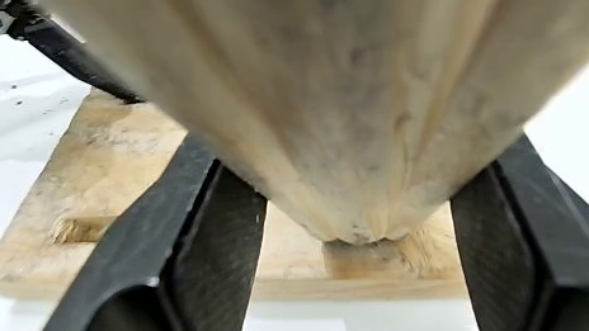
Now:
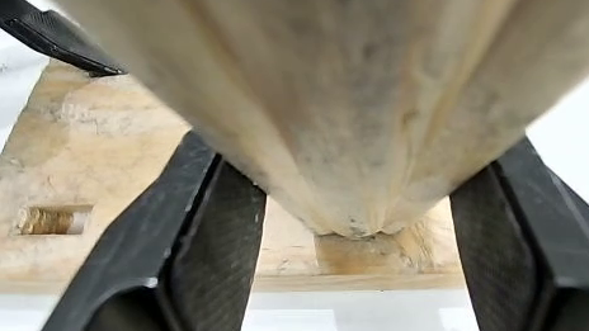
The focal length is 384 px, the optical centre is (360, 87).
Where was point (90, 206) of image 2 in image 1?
hidden
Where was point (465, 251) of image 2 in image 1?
on the gripper
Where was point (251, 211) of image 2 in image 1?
on the gripper
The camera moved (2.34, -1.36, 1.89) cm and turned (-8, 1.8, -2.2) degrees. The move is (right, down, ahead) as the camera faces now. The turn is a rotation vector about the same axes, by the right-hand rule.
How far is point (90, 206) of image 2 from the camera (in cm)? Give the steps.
Same point in image 1: hidden, so can't triangulate
Estimated depth ≈ 12.7 cm
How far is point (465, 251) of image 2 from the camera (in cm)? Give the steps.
Same point in image 1: it moves with the camera, so can't triangulate
Estimated depth ≈ 7.4 cm
